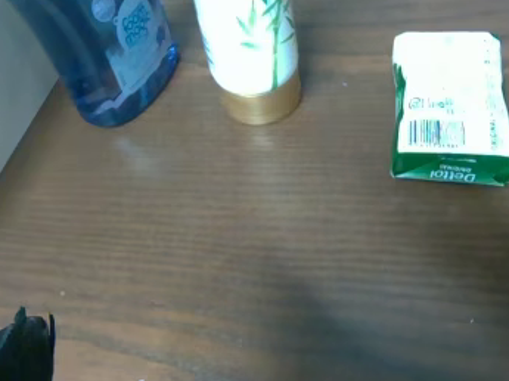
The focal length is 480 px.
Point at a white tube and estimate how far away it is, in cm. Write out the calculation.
Location: (247, 11)
Edges: (200, 27), (291, 9)
Size in pixels = sqrt((291 - 200)^2 + (27 - 9)^2) = 93 px
Actual size ≈ 4.5 cm
Depth = focal length * actual size / size in pixels = 480 * 4.5 / 93 = 23.2 cm
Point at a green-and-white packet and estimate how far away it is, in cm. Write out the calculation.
Location: (452, 110)
Edges: (396, 108), (508, 109)
Size in pixels = sqrt((508 - 396)^2 + (109 - 108)^2) = 112 px
Actual size ≈ 5.3 cm
Depth = focal length * actual size / size in pixels = 480 * 5.3 / 112 = 22.7 cm
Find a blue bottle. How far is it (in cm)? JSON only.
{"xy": [105, 25], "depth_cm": 24.3}
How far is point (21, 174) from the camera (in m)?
0.272
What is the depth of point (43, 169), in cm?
27.2
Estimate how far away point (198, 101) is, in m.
0.291
